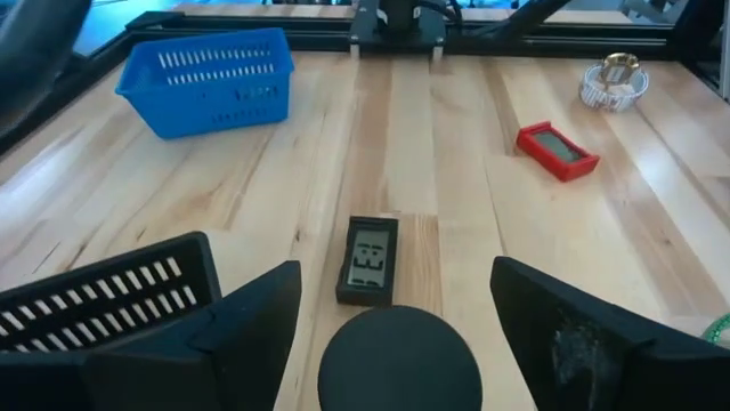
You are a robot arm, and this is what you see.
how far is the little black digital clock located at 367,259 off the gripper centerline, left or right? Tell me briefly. 10 mm left.
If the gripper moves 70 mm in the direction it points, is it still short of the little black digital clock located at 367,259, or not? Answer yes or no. yes
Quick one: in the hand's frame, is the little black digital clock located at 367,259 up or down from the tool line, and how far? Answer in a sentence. It's 58 mm down in the gripper's frame.
